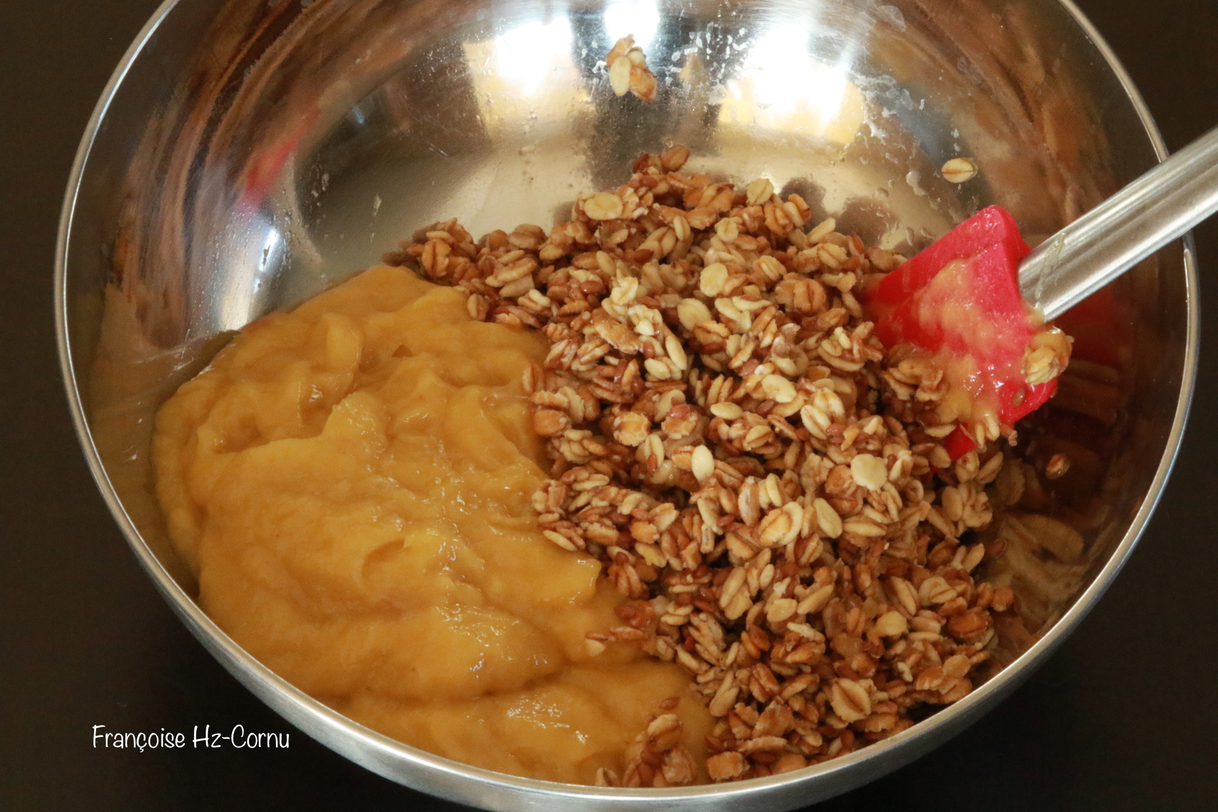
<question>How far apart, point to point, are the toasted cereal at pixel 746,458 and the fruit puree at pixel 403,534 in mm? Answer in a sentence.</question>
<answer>That's roughly 87mm.</answer>
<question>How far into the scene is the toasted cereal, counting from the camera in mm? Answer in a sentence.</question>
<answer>It's roughly 382mm from the lens.</answer>
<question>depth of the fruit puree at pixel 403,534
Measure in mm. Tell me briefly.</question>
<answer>349mm, roughly.</answer>
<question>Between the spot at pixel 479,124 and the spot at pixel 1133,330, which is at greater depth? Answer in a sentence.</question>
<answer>It would be the spot at pixel 479,124.</answer>
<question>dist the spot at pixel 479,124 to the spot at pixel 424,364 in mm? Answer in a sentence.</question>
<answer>The distance is about 91mm.</answer>
